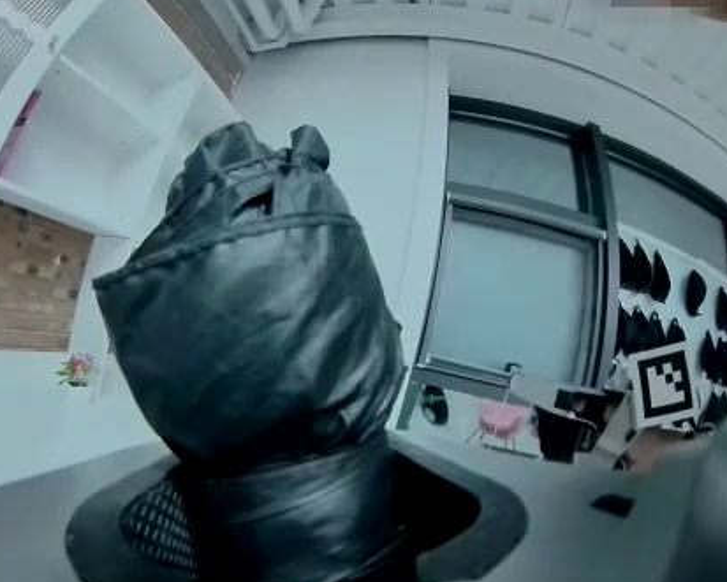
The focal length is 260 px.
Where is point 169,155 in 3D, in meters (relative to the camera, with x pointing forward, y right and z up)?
(0.704, -0.645, 0.487)

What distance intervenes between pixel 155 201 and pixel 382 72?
1.286m

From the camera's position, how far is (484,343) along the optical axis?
4.136 feet

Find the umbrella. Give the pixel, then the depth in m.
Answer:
(256,345), 0.061 m

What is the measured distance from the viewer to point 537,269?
4.271ft

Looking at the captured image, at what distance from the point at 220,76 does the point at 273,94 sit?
0.337 meters

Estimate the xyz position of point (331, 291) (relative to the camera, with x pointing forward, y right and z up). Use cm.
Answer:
(7.5, -0.9, 0.0)

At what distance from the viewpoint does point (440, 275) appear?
132.5 cm

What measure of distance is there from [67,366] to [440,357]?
1.404 metres

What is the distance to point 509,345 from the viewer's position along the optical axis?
1.247 metres

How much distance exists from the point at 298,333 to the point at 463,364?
1.270 metres

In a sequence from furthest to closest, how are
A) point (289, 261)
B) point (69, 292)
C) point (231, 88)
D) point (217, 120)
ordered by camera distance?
point (231, 88)
point (217, 120)
point (69, 292)
point (289, 261)

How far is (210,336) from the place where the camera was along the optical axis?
5.8 centimetres

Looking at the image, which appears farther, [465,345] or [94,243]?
[465,345]

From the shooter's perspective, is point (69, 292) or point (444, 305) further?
point (444, 305)

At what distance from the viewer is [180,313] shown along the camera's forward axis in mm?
56

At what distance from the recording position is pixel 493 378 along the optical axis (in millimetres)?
1159

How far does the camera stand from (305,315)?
68 millimetres
